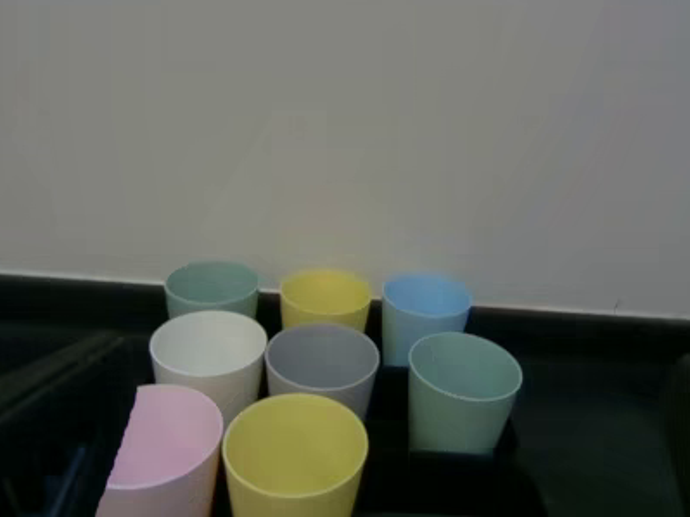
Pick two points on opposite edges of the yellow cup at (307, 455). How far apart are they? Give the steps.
True size ≈ 7.4 cm
Opposite edges: (223, 455), (365, 455)
Size in the image = 365 − 223 = 142 px
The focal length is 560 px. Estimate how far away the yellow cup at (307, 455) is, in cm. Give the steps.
Distance from the camera = focal length × true size ÷ size in the image = 560 × 7.4 ÷ 142 = 29.2 cm
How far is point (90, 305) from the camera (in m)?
0.517
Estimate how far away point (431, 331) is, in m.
0.432
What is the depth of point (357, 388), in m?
0.340
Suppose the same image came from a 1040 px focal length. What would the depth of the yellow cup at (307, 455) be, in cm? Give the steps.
Distance from the camera = focal length × true size ÷ size in the image = 1040 × 7.4 ÷ 142 = 54.2 cm
